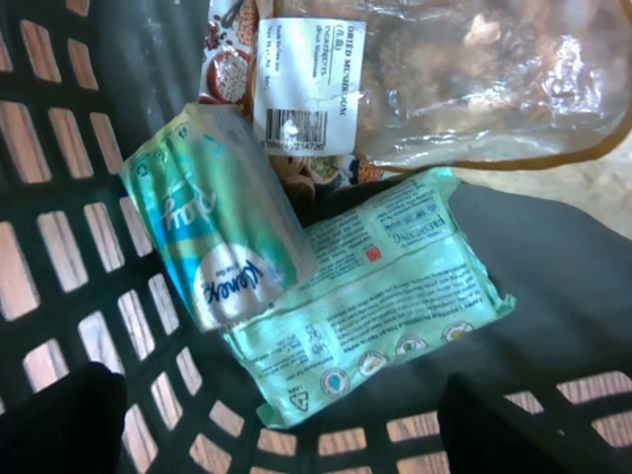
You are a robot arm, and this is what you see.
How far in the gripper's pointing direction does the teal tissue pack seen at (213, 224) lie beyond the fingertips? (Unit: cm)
6.8
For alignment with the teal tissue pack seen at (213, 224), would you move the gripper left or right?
left
